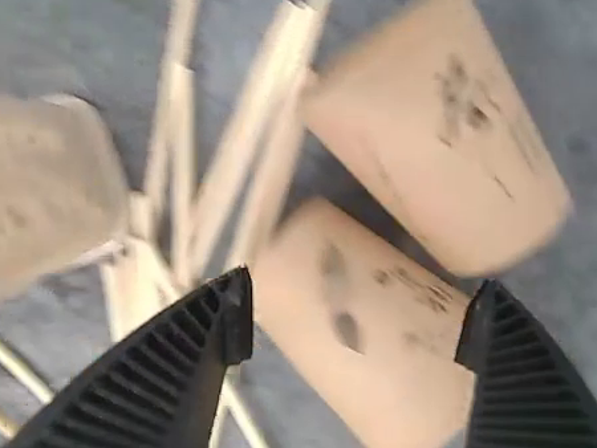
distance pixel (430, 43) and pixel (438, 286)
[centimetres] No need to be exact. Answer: Approximately 9 centimetres.
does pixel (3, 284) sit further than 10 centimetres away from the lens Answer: Yes.
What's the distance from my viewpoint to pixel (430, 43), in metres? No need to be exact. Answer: Approximately 0.18 metres.
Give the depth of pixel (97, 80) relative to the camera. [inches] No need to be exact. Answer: Roughly 10 inches.
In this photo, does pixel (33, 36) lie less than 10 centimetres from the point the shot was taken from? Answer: No.
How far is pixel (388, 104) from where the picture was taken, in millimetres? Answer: Estimated at 185 millimetres.
